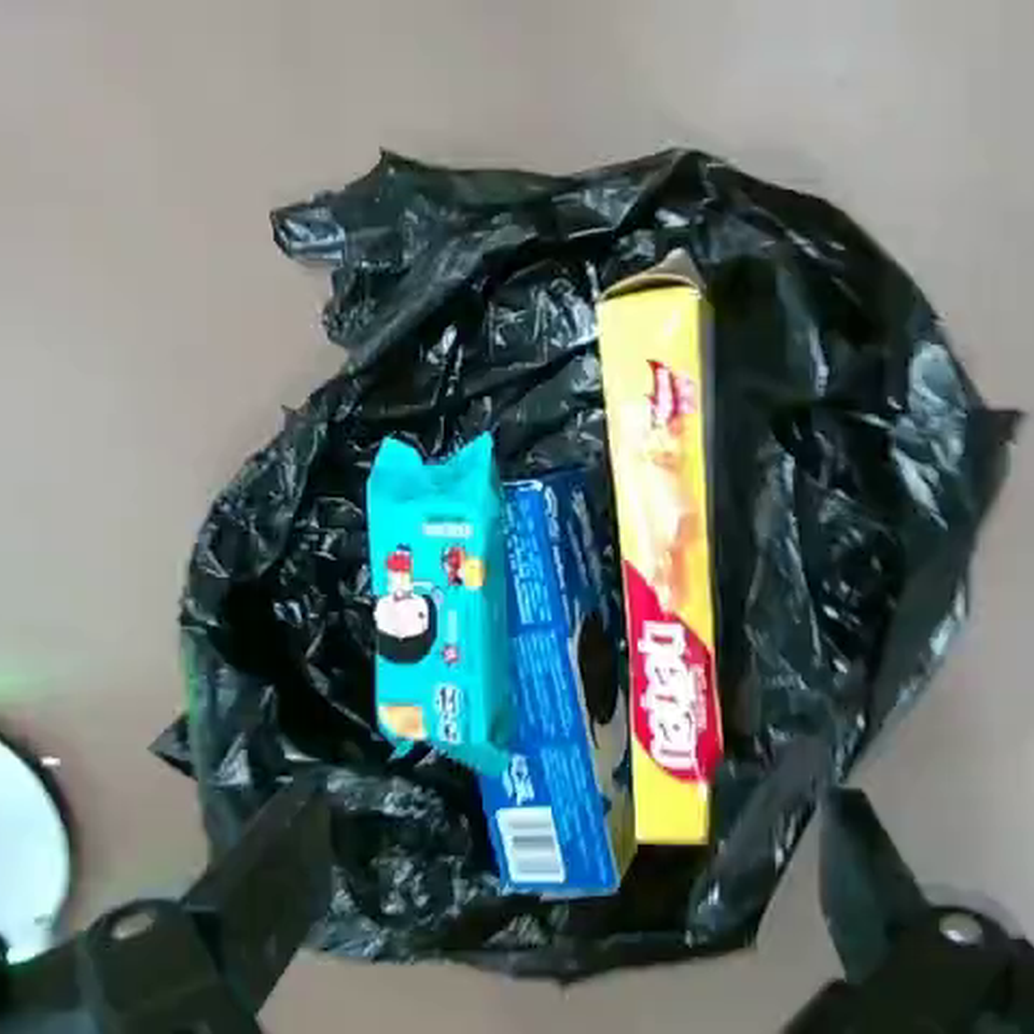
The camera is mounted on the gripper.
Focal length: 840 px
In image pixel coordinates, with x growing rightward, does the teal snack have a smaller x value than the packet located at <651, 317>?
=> yes
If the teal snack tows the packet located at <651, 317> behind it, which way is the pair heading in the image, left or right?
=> left
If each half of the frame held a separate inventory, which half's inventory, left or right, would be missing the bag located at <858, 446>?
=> left
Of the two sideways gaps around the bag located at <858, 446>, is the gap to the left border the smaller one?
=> no
